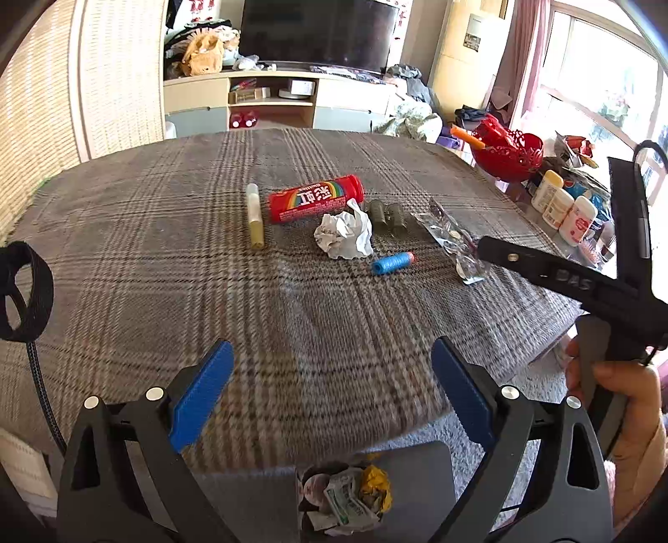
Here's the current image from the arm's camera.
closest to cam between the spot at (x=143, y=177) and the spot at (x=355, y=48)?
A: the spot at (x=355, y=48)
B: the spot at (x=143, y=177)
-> B
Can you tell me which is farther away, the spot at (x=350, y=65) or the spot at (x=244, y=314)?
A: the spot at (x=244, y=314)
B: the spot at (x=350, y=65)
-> B
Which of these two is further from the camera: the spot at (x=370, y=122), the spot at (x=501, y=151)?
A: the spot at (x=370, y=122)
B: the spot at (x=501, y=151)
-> A
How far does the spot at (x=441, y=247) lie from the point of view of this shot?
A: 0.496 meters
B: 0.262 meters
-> B
